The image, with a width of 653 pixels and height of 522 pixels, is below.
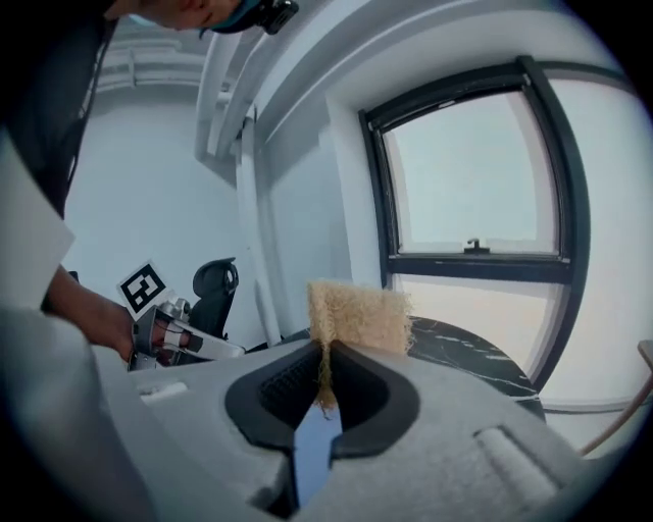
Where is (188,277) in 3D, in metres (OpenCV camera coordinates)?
(-1.100, 0.126, 0.971)

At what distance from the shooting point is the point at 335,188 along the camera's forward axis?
0.629 metres

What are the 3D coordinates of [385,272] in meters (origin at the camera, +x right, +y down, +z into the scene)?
(0.320, 0.060, 0.826)

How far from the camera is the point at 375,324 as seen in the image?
3.89 inches

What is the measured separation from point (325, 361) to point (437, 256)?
76.4 cm

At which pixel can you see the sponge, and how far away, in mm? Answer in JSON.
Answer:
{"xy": [360, 316], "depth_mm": 102}

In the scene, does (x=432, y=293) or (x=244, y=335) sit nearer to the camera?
(x=432, y=293)

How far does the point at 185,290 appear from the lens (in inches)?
37.39

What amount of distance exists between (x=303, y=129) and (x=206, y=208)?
0.977 m

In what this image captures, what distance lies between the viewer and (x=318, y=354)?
3.71 inches

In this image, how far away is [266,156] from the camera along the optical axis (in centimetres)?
107.8

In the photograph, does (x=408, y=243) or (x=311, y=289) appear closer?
(x=311, y=289)

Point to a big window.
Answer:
(481, 172)

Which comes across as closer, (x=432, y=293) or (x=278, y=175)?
(x=432, y=293)

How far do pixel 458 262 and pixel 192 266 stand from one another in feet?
5.643

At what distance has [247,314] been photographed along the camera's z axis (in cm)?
111.3

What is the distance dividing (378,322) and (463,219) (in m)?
0.804

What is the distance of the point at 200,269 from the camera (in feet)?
1.774

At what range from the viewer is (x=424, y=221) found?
2.340ft
